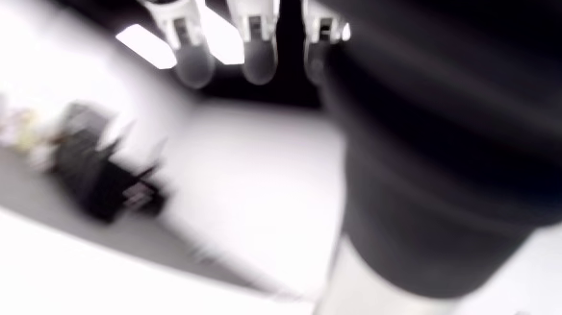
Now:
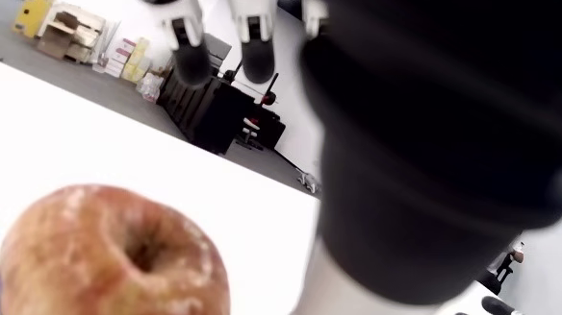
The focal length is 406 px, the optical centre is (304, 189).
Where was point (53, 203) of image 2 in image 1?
out of view
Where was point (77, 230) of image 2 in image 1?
out of view
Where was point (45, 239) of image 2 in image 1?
out of view
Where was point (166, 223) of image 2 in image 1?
out of view
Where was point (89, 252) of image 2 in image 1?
out of view
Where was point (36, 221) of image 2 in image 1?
out of view
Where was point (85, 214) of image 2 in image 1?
out of view
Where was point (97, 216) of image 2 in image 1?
out of view
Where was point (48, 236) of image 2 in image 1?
out of view
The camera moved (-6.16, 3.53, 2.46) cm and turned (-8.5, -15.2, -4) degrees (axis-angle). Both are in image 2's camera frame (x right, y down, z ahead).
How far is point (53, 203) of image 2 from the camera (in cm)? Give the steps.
Same point in image 1: out of view, so can't triangulate
Depth by eye ≈ 8.4 cm
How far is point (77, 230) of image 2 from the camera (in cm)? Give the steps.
Same point in image 1: out of view, so can't triangulate
Depth by eye ≈ 8.0 cm
